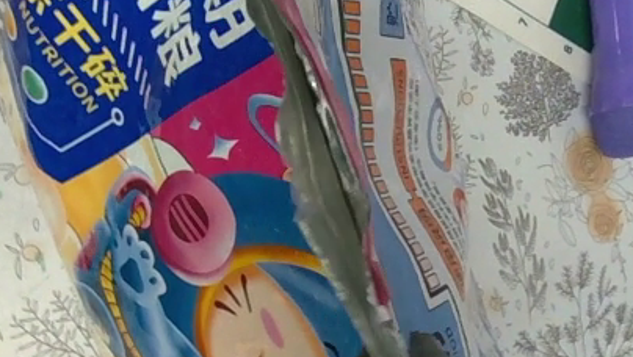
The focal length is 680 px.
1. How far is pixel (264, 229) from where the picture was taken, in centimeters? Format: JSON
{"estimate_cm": 18}
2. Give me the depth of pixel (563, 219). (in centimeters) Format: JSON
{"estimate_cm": 44}
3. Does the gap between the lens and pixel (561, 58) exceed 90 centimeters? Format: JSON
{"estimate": false}
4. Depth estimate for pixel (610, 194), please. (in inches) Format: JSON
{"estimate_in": 18}
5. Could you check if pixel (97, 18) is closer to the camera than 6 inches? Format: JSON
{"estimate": false}
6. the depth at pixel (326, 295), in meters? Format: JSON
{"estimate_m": 0.17}
